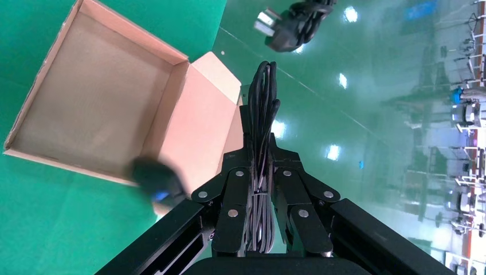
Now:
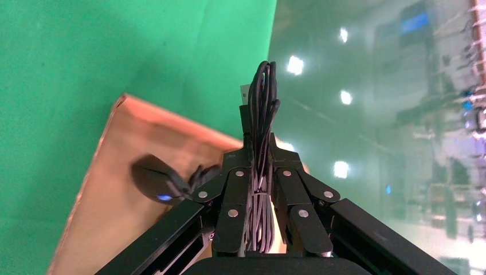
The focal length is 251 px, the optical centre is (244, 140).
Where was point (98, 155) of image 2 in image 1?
[71, 47]
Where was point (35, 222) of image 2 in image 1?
[19, 86]
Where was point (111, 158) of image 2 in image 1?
[81, 52]
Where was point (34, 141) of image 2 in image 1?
[19, 26]
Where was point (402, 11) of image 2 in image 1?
out of view
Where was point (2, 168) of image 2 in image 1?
out of view
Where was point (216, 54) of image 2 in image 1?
out of view
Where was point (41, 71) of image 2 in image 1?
out of view
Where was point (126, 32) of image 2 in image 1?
out of view
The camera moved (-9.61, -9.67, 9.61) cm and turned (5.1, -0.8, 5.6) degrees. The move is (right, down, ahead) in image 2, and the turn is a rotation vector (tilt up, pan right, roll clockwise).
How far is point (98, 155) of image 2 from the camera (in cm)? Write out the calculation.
Match in image 1: (71, 47)
Lens distortion: small
Corrected for the turn = (71, 47) rotated by (-5.1, 0.8, -5.6) degrees = (74, 89)
Shift in y = 89 - 155 = -66 px
Pixels from centre = 89 - 140 = -51 px
Depth = (focal length * move down - pixels from centre * move ahead) / shift = (251 * (-9.67) - (-51) * 9.61) / (-66) = (-2427.17 - (-490.11)) / (-66) = -1937.06 / (-66) = 29.3 cm
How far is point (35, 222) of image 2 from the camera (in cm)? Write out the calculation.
Match in image 1: (19, 86)
Lens distortion: small
Corrected for the turn = (19, 86) rotated by (-5.1, 0.8, -5.6) degrees = (25, 131)
Shift in y = 131 - 222 = -91 px
Pixels from centre = 131 - 140 = -9 px
Depth = (focal length * move down - pixels from centre * move ahead) / shift = (251 * (-9.67) - (-9) * 9.61) / (-91) = (-2427.17 - (-86.49)) / (-91) = -2340.68 / (-91) = 25.7 cm
